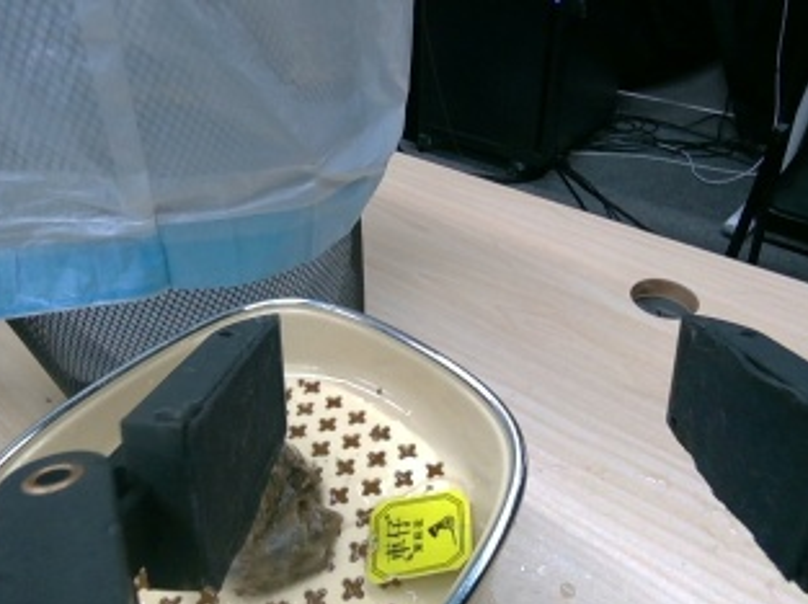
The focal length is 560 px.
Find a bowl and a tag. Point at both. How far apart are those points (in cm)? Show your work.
Bowl: pixel (378, 391), depth ~ 22.1 cm
Tag: pixel (422, 533), depth ~ 17.1 cm
Offset in the image plane ~ 4.0 cm
Depth offset = 22.1 - 17.1 = 5.0 cm
Straight-line distance = sqrt(offset in the image plane**2 + depth offset**2) = sqrt(4.0**2 + 5.0**2) = 6.4 cm
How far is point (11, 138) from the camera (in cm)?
17.5
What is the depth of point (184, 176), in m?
0.197
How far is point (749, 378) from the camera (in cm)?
7.8
